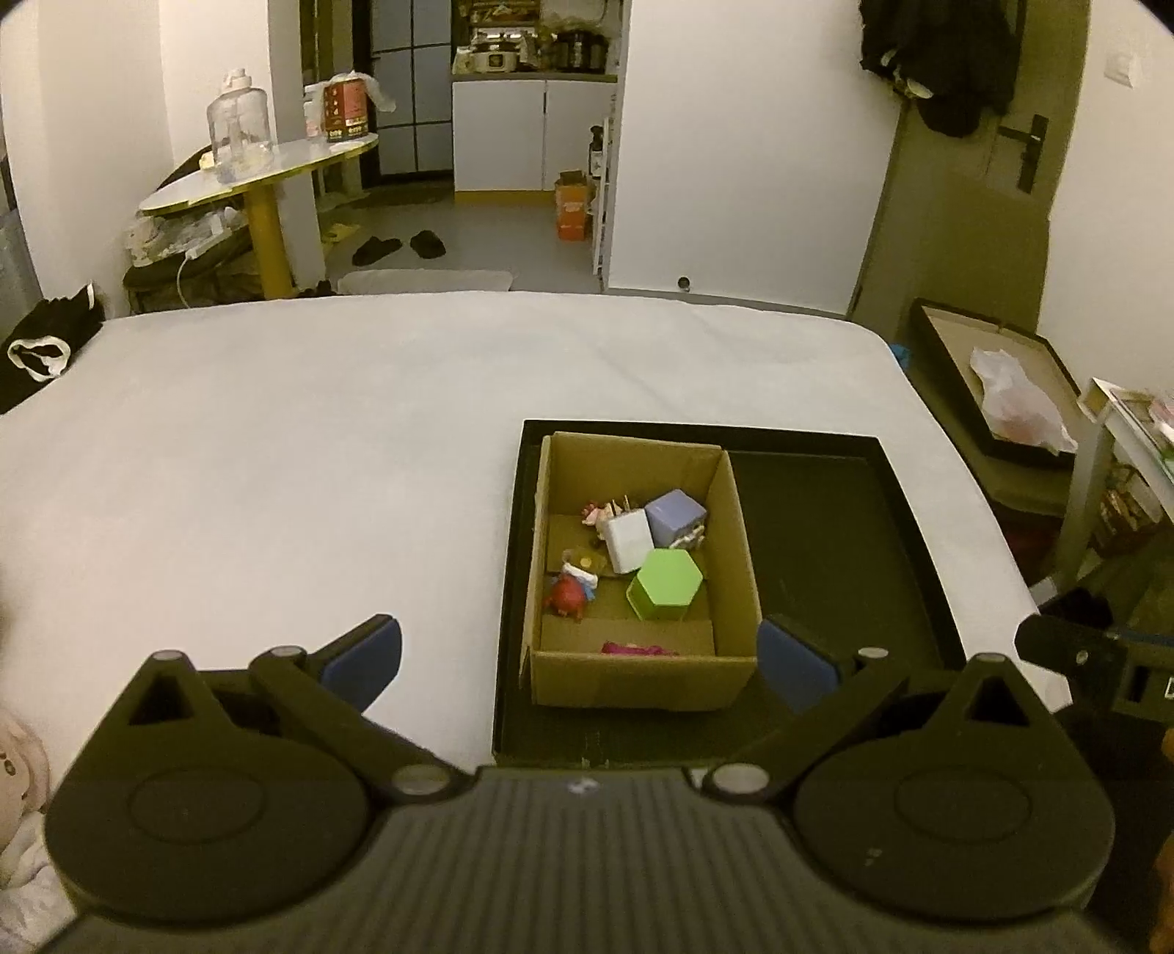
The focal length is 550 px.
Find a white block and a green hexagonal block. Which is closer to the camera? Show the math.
White block: at (628, 543), depth ≈ 43.4 cm
Green hexagonal block: at (663, 584), depth ≈ 39.5 cm
Comparison: 39.5 < 43.4
Closer to the camera: green hexagonal block
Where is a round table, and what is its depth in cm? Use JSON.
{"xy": [257, 172], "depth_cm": 69.3}
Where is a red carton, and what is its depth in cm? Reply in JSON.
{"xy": [345, 110], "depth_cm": 85.4}
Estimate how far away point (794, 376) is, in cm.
70.6
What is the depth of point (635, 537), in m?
0.436
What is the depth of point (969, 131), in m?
0.897
